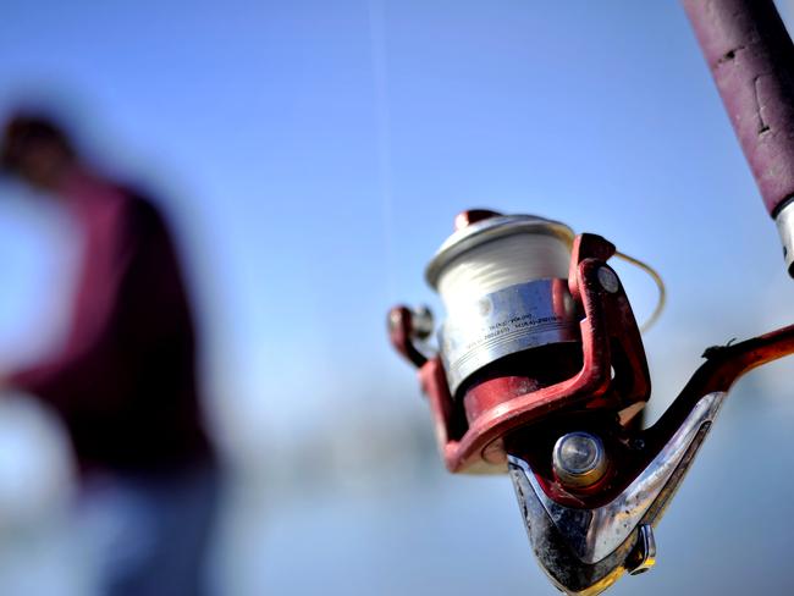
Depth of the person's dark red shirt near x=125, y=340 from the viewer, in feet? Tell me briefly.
Approximately 8.8 ft.
